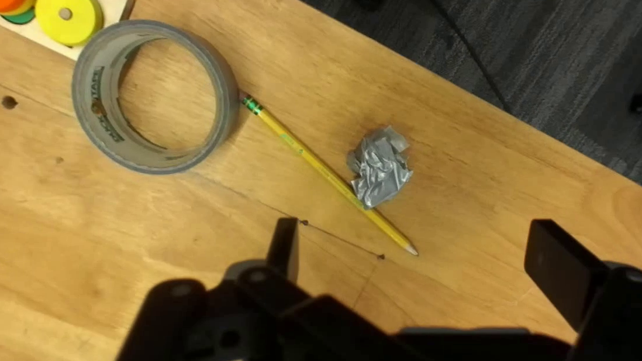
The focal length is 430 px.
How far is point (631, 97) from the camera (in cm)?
126.4
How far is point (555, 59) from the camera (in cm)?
122.7
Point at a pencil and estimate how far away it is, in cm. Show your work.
Position in the image: (254, 106)
Edges: (241, 95), (417, 255)
Apparent span = √((417 − 241)² + (255 − 95)²) = 238 px
Actual span ≈ 18.1 cm
Depth = focal length × actual span ÷ apparent span = 430 × 18.1 ÷ 238 = 32.7 cm
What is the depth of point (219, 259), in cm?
33.0
